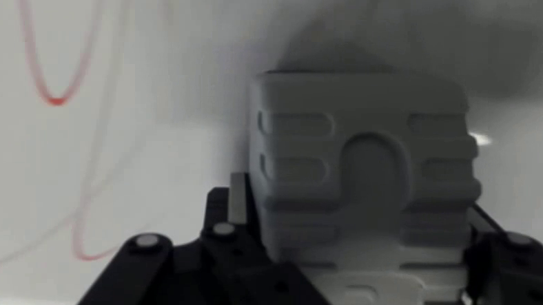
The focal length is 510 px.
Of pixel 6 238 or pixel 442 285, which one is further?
pixel 6 238

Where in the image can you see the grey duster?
(369, 173)

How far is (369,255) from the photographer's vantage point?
0.439 feet

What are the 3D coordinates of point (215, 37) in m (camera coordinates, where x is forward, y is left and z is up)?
(0.150, 0.017, 0.034)

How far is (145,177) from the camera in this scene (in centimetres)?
16.5

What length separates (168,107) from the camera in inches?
6.14

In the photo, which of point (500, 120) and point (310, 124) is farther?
point (500, 120)

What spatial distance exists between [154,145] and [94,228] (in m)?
0.039

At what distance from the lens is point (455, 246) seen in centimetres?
13.6

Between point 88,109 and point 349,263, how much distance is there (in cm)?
9.1

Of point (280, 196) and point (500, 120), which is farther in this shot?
point (500, 120)

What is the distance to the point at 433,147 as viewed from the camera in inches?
5.38

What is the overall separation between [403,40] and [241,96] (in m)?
0.051

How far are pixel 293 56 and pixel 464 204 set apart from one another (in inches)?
2.50

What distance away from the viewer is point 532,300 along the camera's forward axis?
0.328 ft

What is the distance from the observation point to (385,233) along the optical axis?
13.5cm

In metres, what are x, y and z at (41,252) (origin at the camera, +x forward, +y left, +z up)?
(0.171, 0.082, -0.036)

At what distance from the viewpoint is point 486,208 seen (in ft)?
0.585
